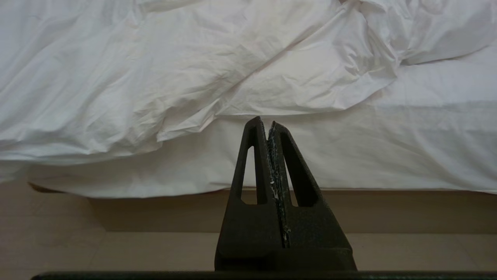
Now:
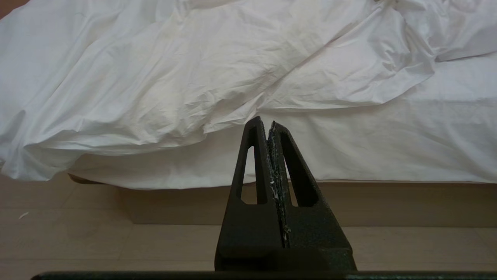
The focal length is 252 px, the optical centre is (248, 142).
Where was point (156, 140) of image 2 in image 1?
[106, 149]
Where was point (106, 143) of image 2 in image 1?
[52, 153]
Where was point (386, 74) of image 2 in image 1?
[349, 78]
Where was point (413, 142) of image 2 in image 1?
[381, 149]
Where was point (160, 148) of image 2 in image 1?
[113, 157]
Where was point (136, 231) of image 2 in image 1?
[109, 239]
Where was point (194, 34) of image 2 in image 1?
[148, 38]
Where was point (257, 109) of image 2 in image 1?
[215, 115]
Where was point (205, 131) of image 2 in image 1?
[158, 139]
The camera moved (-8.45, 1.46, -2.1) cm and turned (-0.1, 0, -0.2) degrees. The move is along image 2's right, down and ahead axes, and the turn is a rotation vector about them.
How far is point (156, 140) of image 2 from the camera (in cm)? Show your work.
Match in image 1: (106, 149)
Lens distortion: small
Corrected for the turn = (106, 149) rotated by (0.1, 0, 0.2) degrees = (106, 148)
Shift in x = 106 - 156 = -50 px
Pixels from centre = 106 - 248 = -142 px
Depth = (focal length * move right - pixels from centre * move ahead) / shift = (252 * (-8.45) - (-142) * (-2.1)) / (-50) = (-2129.4 - 298.2) / (-50) = -2427.6 / (-50) = 48.6 cm
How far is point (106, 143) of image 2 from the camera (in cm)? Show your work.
Match in image 1: (52, 153)
Lens distortion: small
Corrected for the turn = (52, 153) rotated by (0.1, 0, 0.2) degrees = (52, 152)
Shift in x = 52 - 106 = -54 px
Pixels from centre = 52 - 248 = -196 px
Depth = (focal length * move right - pixels from centre * move ahead) / shift = (252 * (-8.45) - (-196) * (-2.1)) / (-54) = (-2129.4 - 411.6) / (-54) = -2541 / (-54) = 47.1 cm
